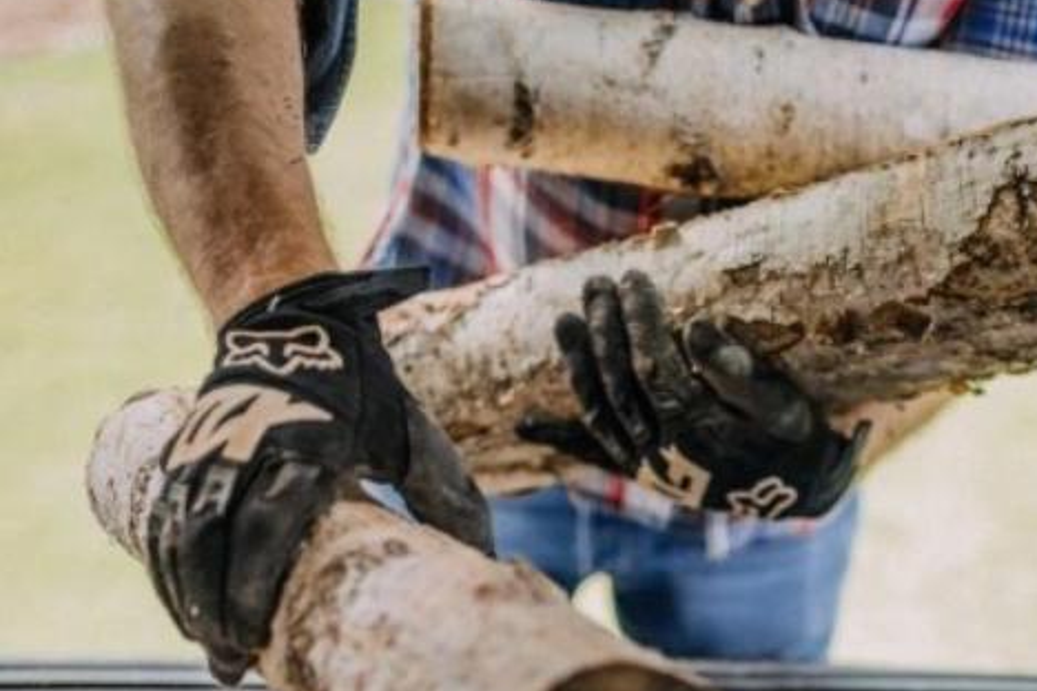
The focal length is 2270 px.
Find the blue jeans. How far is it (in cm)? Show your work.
Pixel: (692, 581)
Endpoints: (497, 532), (838, 603)
Size in the image = sqrt((838 - 497)^2 + (603 - 532)^2) = 348 px
Real size: about 21.4 cm
Depth = focal length * real size / size in the image = 2270 * 21.4 / 348 = 139.6 cm
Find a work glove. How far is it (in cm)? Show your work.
Pixel: (291, 455)
Endpoints: (185, 632), (411, 269)
Size in the image = sqrt((411 - 185)^2 + (632 - 269)^2) = 428 px
Real size: about 16.9 cm
Depth = focal length * real size / size in the image = 2270 * 16.9 / 428 = 89.6 cm
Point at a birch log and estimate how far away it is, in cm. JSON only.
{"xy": [865, 275], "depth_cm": 104.9}
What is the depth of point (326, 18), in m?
1.15
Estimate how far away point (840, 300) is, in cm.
106.0
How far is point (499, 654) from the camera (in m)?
0.80
